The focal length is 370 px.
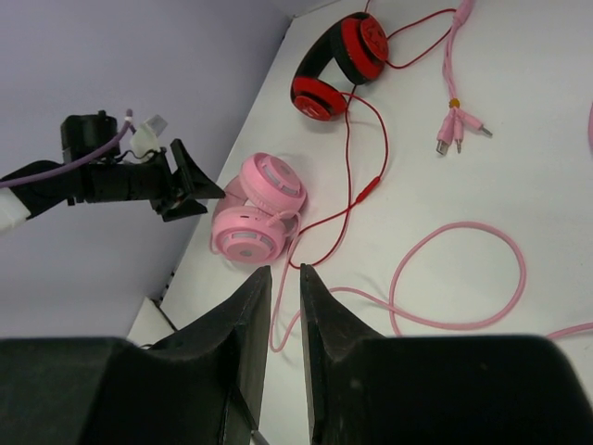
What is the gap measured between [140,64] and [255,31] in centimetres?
27.0

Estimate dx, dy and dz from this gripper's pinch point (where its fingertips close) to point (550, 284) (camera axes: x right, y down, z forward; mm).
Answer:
(203, 27, 134)

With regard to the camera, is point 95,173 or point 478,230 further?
point 95,173

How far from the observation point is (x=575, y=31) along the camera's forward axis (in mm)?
342

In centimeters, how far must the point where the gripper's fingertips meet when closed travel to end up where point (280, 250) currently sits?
37.1

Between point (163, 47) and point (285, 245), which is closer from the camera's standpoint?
point (285, 245)

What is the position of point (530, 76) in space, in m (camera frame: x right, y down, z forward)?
(0.230, -0.147, 0.358)

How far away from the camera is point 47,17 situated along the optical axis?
0.62 metres

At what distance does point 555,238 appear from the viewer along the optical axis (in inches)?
11.51

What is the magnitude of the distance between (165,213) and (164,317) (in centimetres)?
24.1

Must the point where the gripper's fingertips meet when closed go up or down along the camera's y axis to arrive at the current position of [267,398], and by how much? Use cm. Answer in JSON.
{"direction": "down", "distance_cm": 19.7}

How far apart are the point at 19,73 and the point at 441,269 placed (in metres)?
0.73

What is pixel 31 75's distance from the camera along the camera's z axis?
621mm

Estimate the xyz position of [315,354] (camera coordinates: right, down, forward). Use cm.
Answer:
(0.2, 1.4, 3.9)

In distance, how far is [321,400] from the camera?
0.05 metres

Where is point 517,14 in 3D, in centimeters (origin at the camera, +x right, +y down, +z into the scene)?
(23.9, -23.0, 39.5)

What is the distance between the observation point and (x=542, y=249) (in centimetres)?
29.6

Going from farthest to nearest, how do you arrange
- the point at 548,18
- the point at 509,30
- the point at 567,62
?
the point at 509,30
the point at 548,18
the point at 567,62

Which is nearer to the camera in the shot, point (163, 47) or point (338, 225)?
point (338, 225)

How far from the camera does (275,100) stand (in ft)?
2.38

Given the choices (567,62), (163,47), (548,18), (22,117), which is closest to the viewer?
(567,62)

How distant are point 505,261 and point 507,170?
0.295 ft

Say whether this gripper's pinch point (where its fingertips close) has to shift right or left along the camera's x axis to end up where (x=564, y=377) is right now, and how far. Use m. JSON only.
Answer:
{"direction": "right", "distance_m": 0.028}

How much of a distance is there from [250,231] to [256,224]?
0.55 inches

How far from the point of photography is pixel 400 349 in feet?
0.11

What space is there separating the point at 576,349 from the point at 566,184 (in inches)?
5.20

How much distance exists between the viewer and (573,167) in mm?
302
